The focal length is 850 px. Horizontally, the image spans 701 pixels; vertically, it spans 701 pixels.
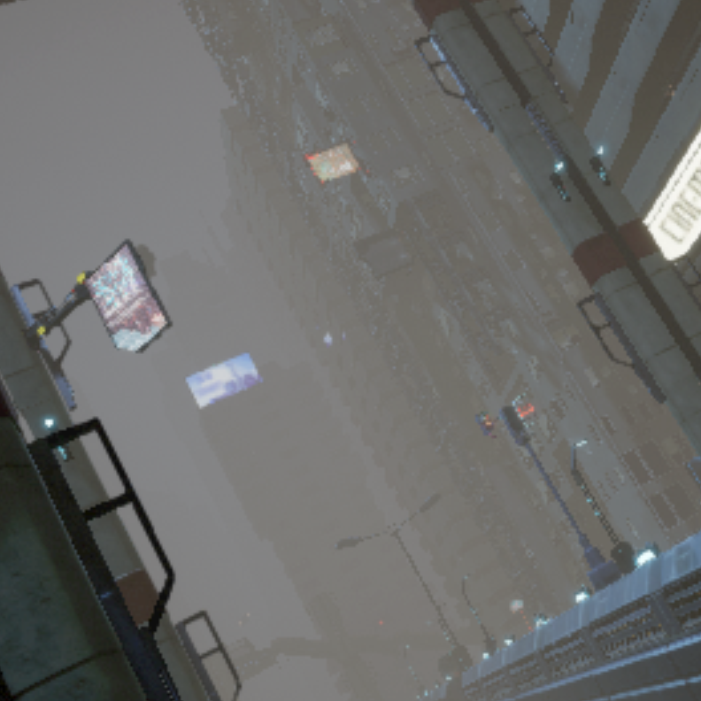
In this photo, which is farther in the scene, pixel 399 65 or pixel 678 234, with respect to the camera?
pixel 399 65

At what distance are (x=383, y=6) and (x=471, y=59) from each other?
40023 mm

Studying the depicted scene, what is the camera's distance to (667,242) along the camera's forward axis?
3278 centimetres

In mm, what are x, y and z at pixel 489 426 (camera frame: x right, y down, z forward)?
(4777, 2682, 28091)

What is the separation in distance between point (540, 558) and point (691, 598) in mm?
44182

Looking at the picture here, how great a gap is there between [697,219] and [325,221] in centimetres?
4553

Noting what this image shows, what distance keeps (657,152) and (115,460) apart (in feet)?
94.3

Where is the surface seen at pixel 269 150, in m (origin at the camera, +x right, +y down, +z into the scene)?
(-6.54, -16.88, 82.88)

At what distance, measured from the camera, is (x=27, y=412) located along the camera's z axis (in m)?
20.0

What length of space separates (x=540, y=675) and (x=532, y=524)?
104 feet

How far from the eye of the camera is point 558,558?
6116cm

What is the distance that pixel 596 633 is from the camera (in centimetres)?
2535

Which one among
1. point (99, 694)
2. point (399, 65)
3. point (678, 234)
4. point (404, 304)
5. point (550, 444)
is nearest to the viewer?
point (99, 694)

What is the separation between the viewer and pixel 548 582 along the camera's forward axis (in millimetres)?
62193

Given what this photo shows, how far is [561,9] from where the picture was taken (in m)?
36.2

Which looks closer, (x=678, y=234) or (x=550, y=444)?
(x=678, y=234)

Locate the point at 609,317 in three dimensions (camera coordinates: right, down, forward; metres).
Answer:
(6.92, -0.74, 22.32)

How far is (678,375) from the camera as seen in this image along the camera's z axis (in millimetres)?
21289

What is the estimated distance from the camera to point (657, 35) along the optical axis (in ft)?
101

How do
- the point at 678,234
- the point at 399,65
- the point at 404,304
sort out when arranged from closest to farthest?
the point at 678,234, the point at 399,65, the point at 404,304

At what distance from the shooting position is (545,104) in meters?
25.0

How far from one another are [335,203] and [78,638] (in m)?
63.6

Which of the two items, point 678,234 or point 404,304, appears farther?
point 404,304
